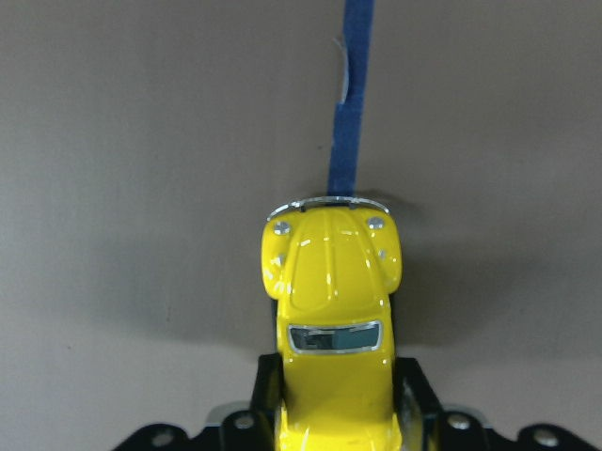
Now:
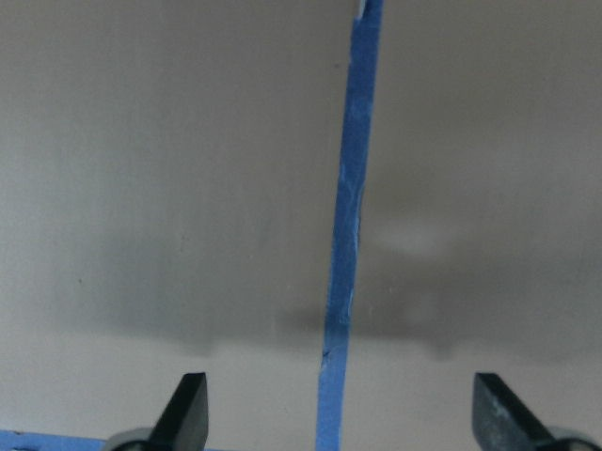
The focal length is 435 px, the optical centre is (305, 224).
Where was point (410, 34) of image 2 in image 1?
[395, 105]
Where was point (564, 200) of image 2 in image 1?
[547, 269]
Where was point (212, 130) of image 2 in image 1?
[194, 196]
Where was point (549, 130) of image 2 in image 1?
[533, 200]
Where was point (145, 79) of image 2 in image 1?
[125, 145]
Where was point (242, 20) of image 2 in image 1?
[225, 88]
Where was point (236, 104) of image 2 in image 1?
[219, 172]
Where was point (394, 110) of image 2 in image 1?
[378, 179]
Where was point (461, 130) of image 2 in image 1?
[445, 200]
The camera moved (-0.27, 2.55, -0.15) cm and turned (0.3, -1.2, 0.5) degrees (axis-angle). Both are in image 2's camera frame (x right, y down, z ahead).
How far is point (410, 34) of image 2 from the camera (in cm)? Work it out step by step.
Match in image 1: (395, 105)
Lens distortion: small
With the camera's turn undone = (395, 105) rotated by (-0.3, 1.2, -0.5) degrees = (403, 106)
Disparity in y = 106 - 34 = 72 px
Pixels from centre = 106 - 224 = -118 px
Depth = (focal length * move down - pixels from centre * move ahead) / disparity = (435 * 2.55 - (-118) * (-0.15)) / 72 = (1109.25 - 17.7) / 72 = 1091.55 / 72 = 15.2 cm
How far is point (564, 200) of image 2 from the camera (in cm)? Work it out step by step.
Match in image 1: (547, 269)
Lens distortion: small
With the camera's turn undone = (547, 269) rotated by (-0.3, 1.2, -0.5) degrees = (560, 270)
Disparity in y = 270 - 200 = 70 px
Pixels from centre = 270 - 224 = 46 px
Depth = (focal length * move down - pixels from centre * move ahead) / disparity = (435 * 2.55 - 46 * (-0.15)) / 70 = (1109.25 - (-6.9)) / 70 = 1116.15 / 70 = 15.9 cm
